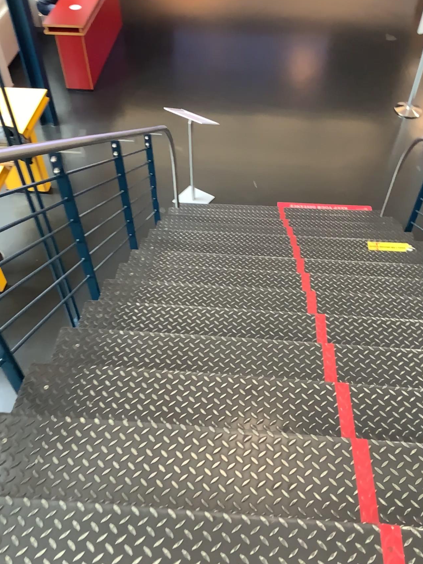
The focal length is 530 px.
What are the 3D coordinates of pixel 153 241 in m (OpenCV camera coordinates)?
(-0.43, -0.30, 3.94)

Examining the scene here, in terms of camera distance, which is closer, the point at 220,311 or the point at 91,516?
the point at 91,516

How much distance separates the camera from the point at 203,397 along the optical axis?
72.2 inches

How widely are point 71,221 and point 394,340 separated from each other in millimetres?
1570

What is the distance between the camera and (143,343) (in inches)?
88.1

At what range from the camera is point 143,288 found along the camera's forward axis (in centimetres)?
291

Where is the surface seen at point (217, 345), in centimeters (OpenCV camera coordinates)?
(3, 27, 222)

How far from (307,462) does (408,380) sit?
674 millimetres

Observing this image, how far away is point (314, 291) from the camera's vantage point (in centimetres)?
296

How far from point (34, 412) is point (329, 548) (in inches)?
38.7

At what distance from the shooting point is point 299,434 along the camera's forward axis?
5.34 ft

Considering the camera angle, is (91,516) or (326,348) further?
(326,348)

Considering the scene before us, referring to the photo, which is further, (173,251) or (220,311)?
(173,251)

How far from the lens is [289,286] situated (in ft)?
9.82

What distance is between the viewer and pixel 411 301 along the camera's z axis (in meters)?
2.84

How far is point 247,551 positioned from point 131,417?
0.64 m

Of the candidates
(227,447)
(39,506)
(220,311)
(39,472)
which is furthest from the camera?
(220,311)

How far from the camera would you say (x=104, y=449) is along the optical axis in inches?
60.7

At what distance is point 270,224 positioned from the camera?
4.55 m

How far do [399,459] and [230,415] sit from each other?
53 cm

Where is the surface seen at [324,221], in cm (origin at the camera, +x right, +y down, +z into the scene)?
(103, -55, 476)

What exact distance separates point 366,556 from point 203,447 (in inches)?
21.3

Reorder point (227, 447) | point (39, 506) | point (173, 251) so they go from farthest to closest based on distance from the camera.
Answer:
point (173, 251) → point (227, 447) → point (39, 506)
